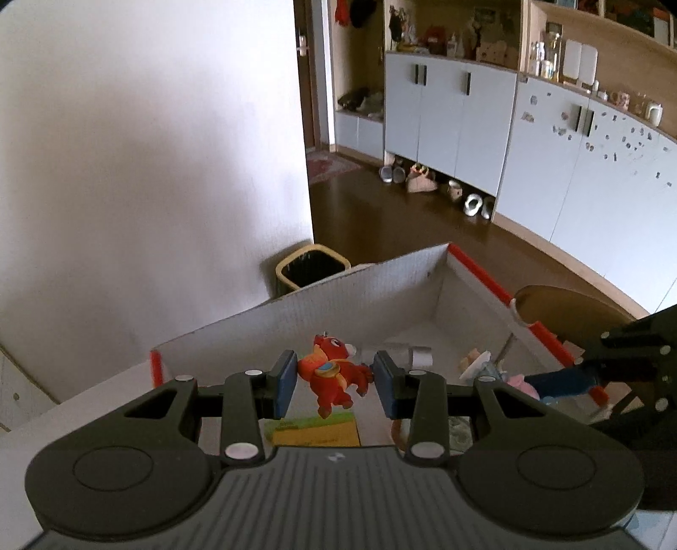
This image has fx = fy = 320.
Q: Locate the yellow-rimmed black bin with one point. If it isn't there, say "n/a".
A: column 311, row 266
Q: I wonder if the spot at column 225, row 328 is further away from the camera than the spot at column 173, row 163. Yes or no?
A: No
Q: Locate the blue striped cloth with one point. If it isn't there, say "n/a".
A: n/a
Q: From where this photo was taken, how far away is the spot at column 509, row 133? Measure in centimetres. Roughly is fine. Spell it out.
A: One hundred forty-three centimetres
Q: Locate the open white cardboard box with one point. If it isn't there, say "n/a".
A: column 296, row 321
